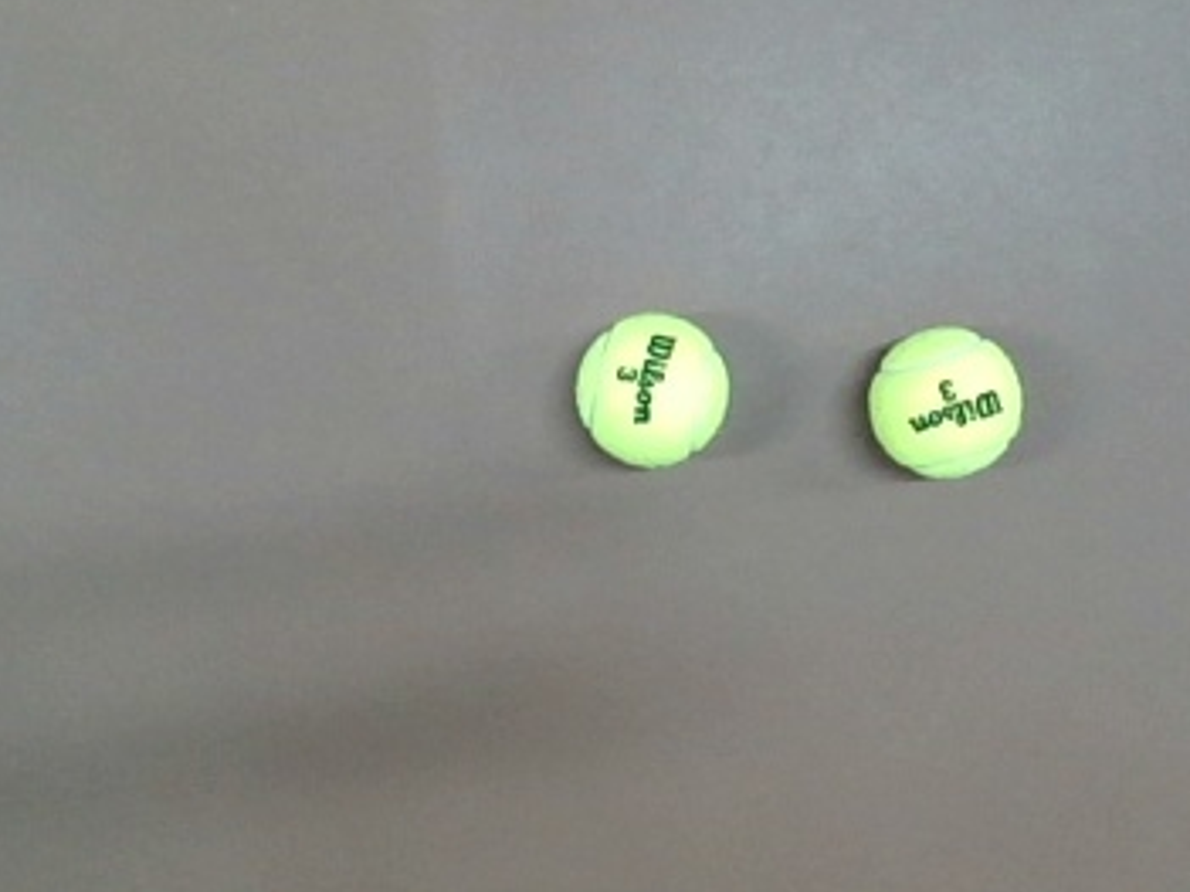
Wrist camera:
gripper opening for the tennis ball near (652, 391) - 2.6 inches
